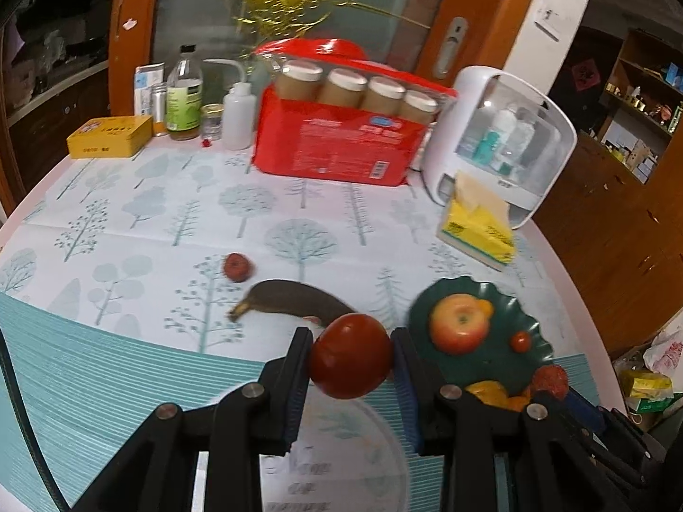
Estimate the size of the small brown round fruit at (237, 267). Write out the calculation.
Actual size ≈ 3.1 cm
Opposite edges: (237, 253), (237, 282)
Size in pixels = 282 − 253 = 29 px
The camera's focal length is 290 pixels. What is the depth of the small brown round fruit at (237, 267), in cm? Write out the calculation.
Depth = focal length × actual size ÷ size in pixels = 290 × 3.1 ÷ 29 = 31.0 cm
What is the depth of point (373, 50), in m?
0.51
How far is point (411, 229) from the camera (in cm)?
46.1
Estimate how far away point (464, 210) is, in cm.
44.4
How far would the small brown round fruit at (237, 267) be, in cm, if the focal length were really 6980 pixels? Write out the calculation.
Depth = focal length × actual size ÷ size in pixels = 6980 × 3.1 ÷ 29 = 746.1 cm
